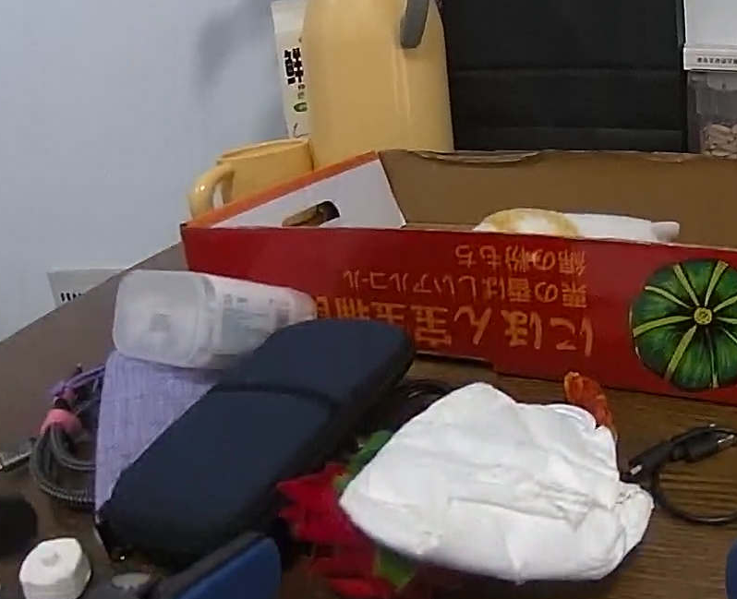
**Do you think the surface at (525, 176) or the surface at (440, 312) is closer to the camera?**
surface at (440, 312)

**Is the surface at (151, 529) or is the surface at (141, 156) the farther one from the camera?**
surface at (141, 156)

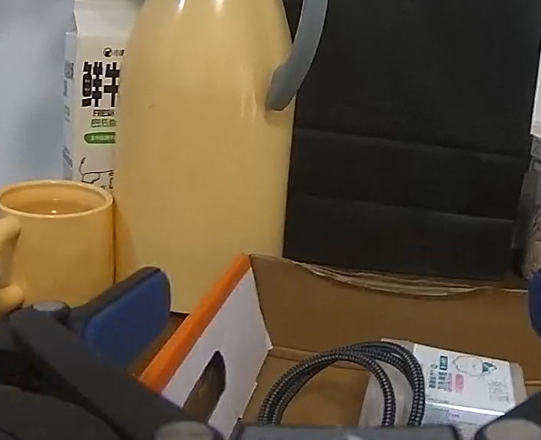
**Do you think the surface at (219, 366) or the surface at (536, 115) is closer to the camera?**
surface at (219, 366)

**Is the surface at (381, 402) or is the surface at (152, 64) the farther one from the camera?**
surface at (152, 64)

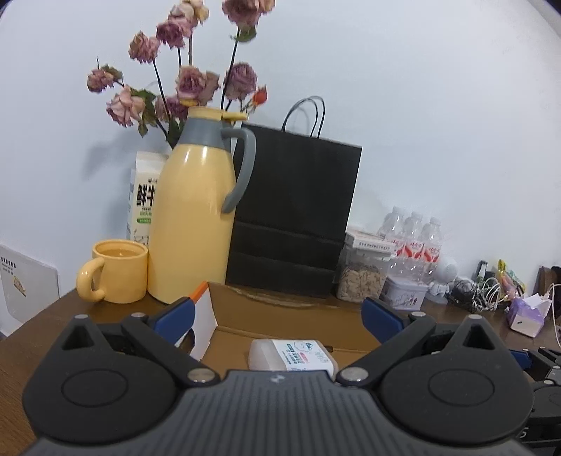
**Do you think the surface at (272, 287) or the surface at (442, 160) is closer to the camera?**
surface at (272, 287)

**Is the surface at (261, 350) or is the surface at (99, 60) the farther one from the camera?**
surface at (99, 60)

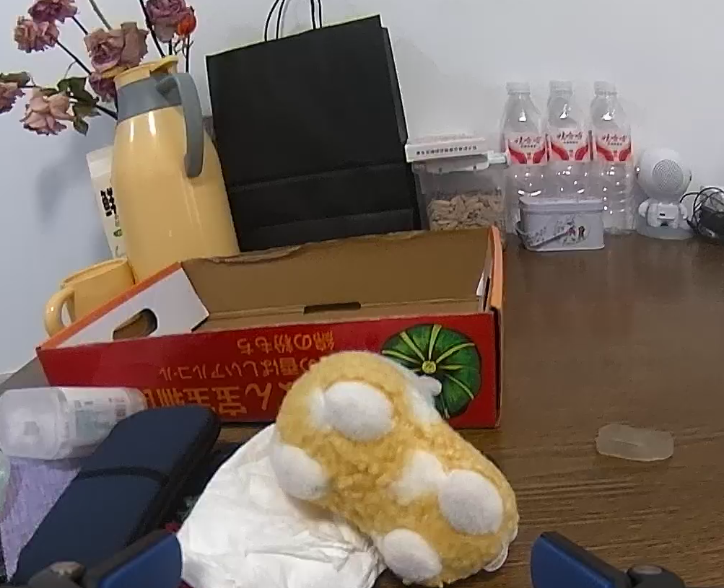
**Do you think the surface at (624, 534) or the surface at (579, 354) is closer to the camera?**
surface at (624, 534)

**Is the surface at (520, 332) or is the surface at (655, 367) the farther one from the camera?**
surface at (520, 332)

